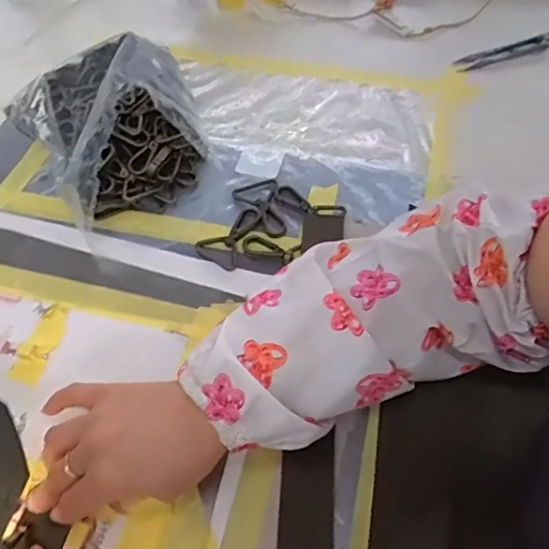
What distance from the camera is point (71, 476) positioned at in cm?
31.2

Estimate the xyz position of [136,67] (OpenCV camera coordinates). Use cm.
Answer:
(-12.0, -18.0, 47.7)

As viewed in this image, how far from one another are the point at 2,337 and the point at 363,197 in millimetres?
321

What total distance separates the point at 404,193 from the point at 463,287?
0.579ft

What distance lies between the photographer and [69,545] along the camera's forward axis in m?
0.331

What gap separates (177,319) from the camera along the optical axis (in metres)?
0.426

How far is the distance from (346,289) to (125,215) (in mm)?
234

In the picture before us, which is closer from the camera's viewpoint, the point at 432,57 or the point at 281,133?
the point at 281,133

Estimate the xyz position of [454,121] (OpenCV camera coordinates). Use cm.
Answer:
(21.4, -18.2, 65.7)

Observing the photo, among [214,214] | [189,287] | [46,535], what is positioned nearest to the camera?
[46,535]

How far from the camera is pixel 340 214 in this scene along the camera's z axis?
18.80 inches

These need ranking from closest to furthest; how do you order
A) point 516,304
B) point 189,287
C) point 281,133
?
point 516,304 → point 189,287 → point 281,133

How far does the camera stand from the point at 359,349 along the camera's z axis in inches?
12.74

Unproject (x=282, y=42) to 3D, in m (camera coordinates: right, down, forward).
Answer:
(0.009, -0.279, 0.665)

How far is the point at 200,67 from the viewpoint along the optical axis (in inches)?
24.07

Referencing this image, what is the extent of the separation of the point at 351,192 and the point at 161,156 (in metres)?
0.175

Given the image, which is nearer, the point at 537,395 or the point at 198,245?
the point at 537,395

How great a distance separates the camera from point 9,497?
0.243 m

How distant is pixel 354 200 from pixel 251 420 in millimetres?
246

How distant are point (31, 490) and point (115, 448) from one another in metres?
0.109

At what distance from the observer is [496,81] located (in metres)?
0.619

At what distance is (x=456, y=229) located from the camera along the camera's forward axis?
328mm

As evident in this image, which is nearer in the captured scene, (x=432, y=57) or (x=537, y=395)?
(x=537, y=395)
